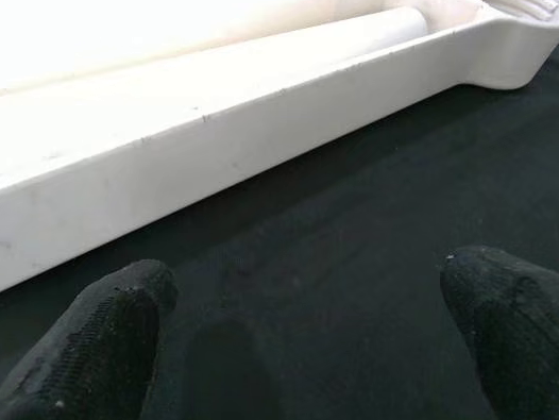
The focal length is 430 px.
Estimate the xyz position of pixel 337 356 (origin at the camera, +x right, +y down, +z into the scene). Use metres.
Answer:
(0.020, 0.050, 0.147)

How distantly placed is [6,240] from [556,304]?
13.4 cm

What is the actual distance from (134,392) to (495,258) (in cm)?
7.3

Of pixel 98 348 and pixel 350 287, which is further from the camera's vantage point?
pixel 350 287

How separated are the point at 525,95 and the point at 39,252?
0.287 m

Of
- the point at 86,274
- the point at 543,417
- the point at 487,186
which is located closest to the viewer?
the point at 543,417

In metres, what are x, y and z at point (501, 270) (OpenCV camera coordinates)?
(0.042, 0.011, 0.081)

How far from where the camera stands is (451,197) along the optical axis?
20.7 centimetres

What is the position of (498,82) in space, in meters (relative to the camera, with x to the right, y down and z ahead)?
(0.133, -0.077, 0.262)

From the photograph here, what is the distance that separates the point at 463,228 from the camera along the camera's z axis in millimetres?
195

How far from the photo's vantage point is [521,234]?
0.197 m

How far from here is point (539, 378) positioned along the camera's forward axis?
0.218ft

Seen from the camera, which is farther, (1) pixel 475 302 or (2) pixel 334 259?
(2) pixel 334 259

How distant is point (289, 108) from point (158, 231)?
6.9 cm

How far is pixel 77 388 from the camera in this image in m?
0.061

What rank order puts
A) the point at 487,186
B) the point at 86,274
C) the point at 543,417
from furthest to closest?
the point at 487,186 → the point at 86,274 → the point at 543,417

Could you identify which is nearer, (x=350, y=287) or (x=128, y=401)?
(x=128, y=401)

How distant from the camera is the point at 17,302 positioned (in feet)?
0.458

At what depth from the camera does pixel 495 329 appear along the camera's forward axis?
78mm

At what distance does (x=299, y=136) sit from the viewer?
0.611ft

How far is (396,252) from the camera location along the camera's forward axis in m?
0.181

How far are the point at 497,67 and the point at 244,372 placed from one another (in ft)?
0.741

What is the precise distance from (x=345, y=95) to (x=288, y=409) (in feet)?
0.416
